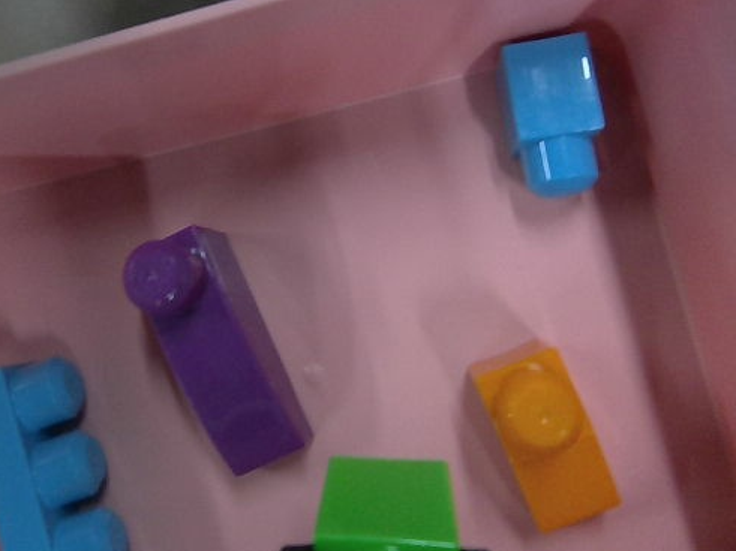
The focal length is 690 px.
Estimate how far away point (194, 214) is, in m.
0.309
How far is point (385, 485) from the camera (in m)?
0.167
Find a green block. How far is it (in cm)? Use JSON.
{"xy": [385, 517], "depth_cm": 15.5}
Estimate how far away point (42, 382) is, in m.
0.286
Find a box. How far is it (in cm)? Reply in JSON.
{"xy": [314, 120], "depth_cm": 30.6}
